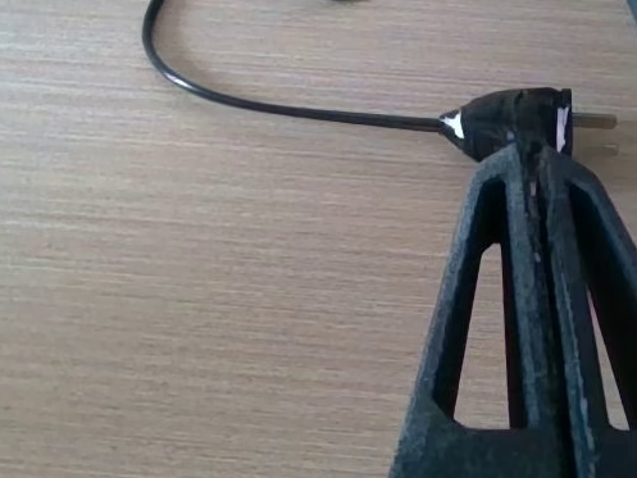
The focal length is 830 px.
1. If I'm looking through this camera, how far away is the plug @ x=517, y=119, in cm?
From where the picture was taken, the plug @ x=517, y=119 is about 24.9cm away.
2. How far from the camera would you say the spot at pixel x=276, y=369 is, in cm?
The image puts the spot at pixel x=276, y=369 at a depth of 24.6cm.
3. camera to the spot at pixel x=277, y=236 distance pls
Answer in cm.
The camera depth at the spot at pixel x=277, y=236 is 27.1cm.
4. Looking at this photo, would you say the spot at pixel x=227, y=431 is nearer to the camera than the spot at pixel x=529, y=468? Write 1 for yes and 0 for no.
0
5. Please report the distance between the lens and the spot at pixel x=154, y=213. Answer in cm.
The distance between the camera and the spot at pixel x=154, y=213 comes out to 28.3cm.
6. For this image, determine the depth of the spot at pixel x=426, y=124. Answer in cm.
The estimated depth of the spot at pixel x=426, y=124 from the camera is 28.2cm.
